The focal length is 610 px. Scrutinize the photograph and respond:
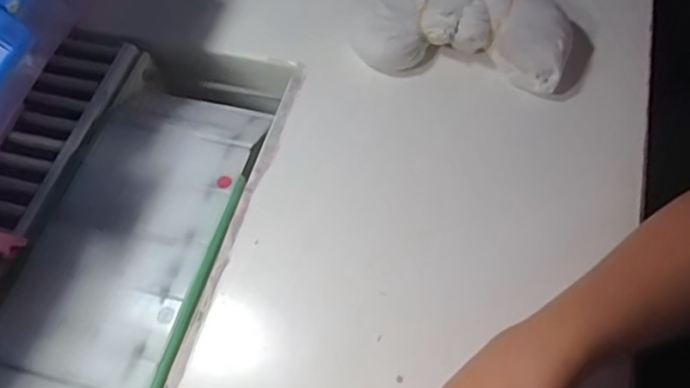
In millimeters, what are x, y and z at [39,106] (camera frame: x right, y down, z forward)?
(-232, -67, 472)

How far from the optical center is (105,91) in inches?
18.71

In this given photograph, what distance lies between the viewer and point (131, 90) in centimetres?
48.8

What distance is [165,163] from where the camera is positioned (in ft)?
1.405

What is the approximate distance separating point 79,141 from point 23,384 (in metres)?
0.173

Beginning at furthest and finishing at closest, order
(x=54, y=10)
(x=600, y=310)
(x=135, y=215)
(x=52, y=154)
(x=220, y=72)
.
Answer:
(x=220, y=72) → (x=52, y=154) → (x=135, y=215) → (x=54, y=10) → (x=600, y=310)

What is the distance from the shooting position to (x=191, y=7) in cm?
52.5

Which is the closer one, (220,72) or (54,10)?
(54,10)

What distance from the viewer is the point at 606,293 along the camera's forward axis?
0.297 meters

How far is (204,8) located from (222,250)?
23.4cm

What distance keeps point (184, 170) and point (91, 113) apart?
3.93 inches

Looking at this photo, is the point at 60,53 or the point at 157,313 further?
the point at 60,53

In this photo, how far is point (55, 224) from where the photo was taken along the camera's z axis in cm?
41.4

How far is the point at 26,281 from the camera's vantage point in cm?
39.4

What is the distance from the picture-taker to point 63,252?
403 millimetres

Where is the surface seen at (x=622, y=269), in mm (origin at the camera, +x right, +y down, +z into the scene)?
(143, 39, 311)

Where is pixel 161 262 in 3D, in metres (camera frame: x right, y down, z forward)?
(-0.116, 0.043, 0.391)

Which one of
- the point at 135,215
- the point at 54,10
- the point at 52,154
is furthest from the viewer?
the point at 52,154

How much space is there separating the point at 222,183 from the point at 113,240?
78 millimetres

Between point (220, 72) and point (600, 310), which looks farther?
point (220, 72)

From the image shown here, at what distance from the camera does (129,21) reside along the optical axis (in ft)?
1.765

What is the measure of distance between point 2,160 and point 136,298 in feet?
0.542

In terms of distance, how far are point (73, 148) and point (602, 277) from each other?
1.188 ft
